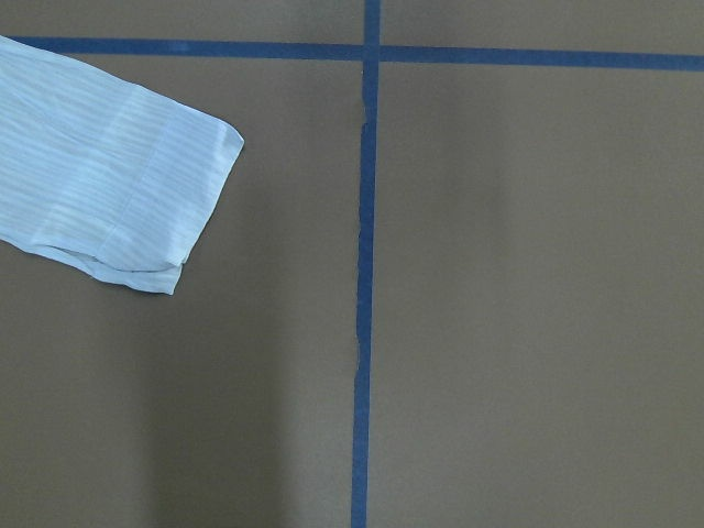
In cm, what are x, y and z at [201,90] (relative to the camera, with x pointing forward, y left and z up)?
(32.3, 9.6, 10.9)

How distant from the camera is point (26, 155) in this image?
1.055 ft

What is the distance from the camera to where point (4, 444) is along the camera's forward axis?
32.6 centimetres

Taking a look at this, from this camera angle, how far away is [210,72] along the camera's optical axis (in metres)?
0.323

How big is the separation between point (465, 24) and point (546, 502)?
12.35 inches

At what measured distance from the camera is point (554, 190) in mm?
329

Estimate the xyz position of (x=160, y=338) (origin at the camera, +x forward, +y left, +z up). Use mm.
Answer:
(326, 124, -49)

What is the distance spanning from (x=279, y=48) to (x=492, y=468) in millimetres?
303

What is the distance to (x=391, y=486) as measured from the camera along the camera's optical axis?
331 mm

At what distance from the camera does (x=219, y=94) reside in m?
0.323

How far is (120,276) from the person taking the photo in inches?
12.68

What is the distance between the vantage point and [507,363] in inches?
13.04

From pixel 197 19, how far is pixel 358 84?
109 millimetres

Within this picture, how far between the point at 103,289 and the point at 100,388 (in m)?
0.064

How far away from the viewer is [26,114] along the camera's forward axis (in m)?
0.321

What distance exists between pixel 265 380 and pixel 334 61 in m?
0.209

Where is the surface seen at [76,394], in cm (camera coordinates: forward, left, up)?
(32.6, 17.8, -8.5)

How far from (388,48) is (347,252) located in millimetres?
132
